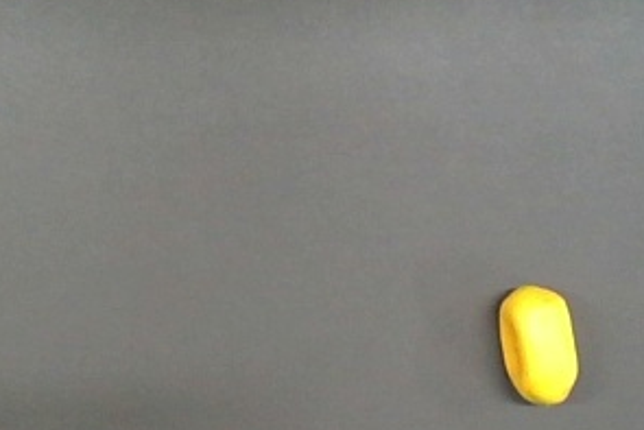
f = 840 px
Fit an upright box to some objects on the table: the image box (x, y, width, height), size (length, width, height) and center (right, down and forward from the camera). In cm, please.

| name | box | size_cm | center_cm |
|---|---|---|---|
| yellow computer mouse | [500, 286, 79, 120] | [7.6, 4.5, 4.6] | [14.5, 8.7, 57.1] |

